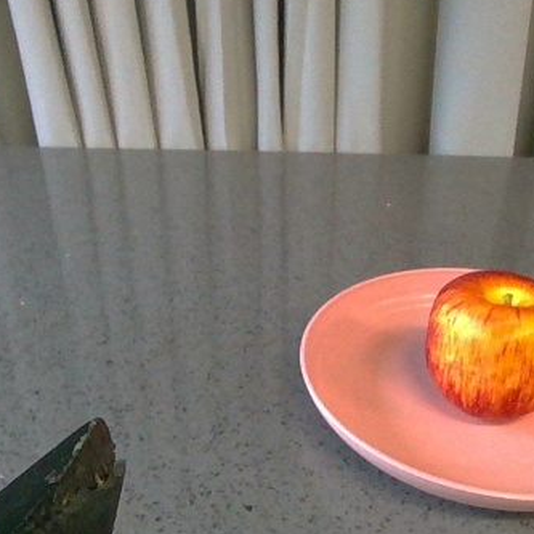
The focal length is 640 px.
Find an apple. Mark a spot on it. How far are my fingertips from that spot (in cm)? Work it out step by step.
Where the fingertips would meet: at (370, 428), depth ≈ 10.2 cm
Apple: at (499, 343), depth ≈ 29.0 cm
Ahead = object depth - fingertip depth = 29.0 - 10.2 = 18.8 cm
Right of the fingertips ≈ 7.5 cm
Down from the fingertips ≈ 0.2 cm
Straight-line distance = √(ahead² + right² + down²) = √(18.8² + 7.5² + 0.2²) = 20.2 cm
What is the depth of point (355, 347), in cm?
37.0
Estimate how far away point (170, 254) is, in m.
0.501
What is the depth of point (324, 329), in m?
0.361
